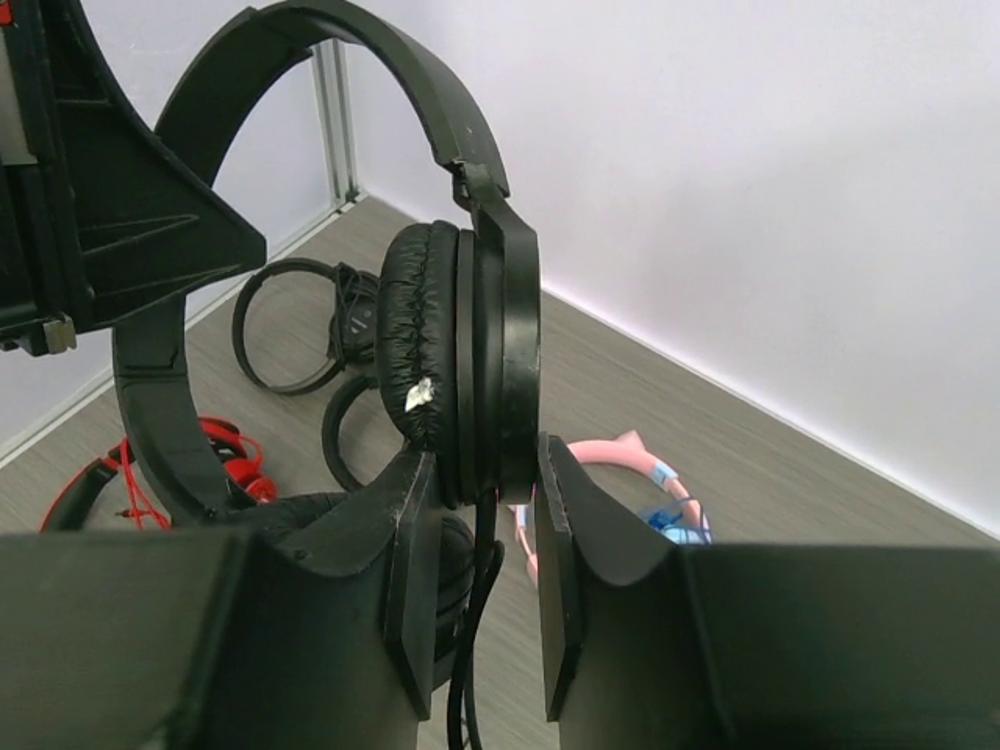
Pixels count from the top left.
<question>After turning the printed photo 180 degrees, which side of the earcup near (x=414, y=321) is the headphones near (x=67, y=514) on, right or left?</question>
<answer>Right.</answer>
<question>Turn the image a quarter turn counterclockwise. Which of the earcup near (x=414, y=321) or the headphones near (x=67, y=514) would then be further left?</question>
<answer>The earcup.</answer>
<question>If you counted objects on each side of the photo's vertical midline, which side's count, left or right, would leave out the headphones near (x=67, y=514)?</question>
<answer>Right.</answer>
